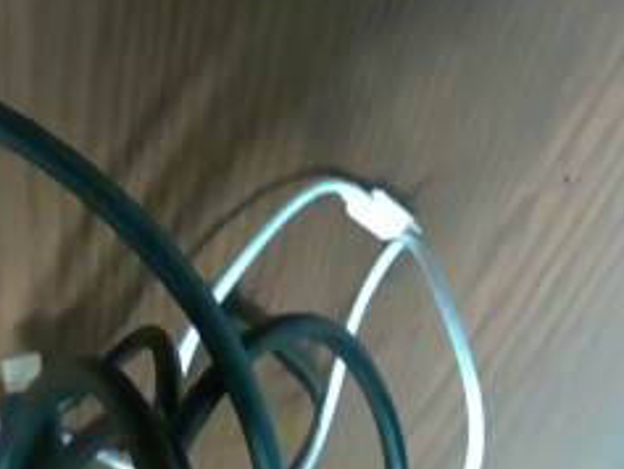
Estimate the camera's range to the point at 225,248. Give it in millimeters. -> 193
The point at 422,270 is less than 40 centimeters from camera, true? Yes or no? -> Yes.
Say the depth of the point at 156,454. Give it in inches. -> 3.5
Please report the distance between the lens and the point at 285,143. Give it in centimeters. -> 18.1
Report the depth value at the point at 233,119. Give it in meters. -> 0.168
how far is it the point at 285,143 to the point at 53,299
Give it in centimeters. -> 5.8
